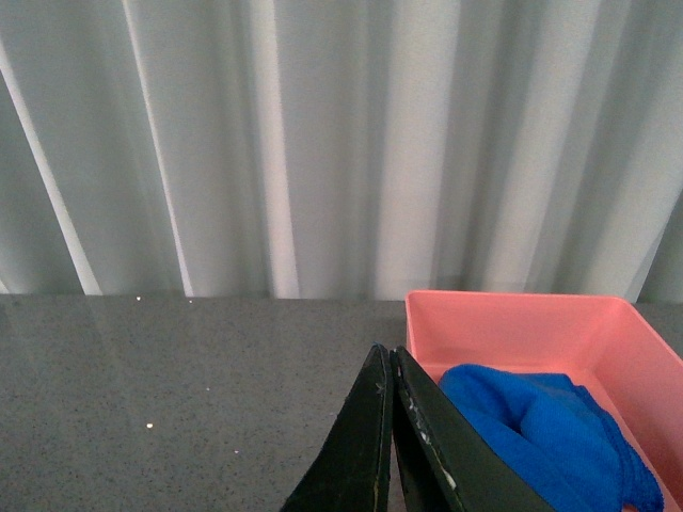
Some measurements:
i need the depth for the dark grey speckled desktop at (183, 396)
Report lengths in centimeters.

Depth: 49.2 centimeters.

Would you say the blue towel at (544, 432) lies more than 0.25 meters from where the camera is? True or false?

true

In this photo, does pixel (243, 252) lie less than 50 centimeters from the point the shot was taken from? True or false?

false

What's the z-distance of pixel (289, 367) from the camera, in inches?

Close to 21.1 inches.

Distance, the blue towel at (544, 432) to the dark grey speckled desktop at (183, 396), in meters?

Close to 0.384 meters.

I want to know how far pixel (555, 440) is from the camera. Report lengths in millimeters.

370 millimeters or so.

